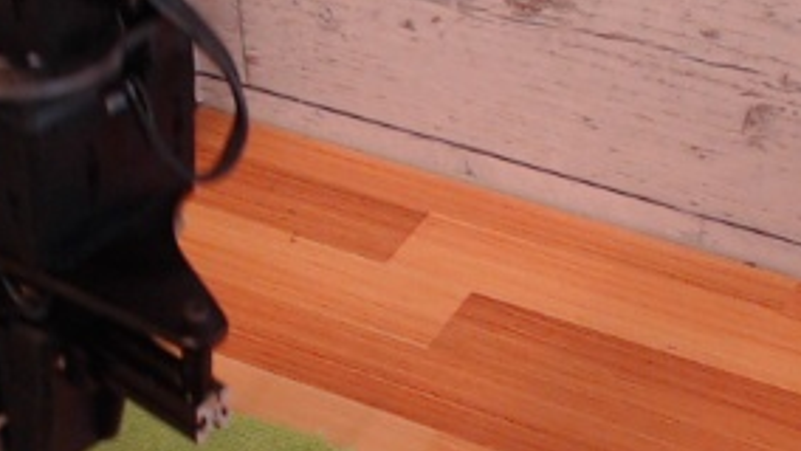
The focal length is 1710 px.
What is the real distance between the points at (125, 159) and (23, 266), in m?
0.030
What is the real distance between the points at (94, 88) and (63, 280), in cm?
4.2
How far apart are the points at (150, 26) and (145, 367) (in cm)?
6.8
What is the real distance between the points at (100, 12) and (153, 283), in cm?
5.4
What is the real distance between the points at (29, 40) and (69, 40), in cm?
0.8
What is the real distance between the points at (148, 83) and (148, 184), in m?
0.024
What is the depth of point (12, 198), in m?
0.334
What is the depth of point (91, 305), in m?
0.341
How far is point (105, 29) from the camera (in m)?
0.326
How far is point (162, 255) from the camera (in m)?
0.351
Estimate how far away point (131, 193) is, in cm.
35.4
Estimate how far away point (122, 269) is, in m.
0.347
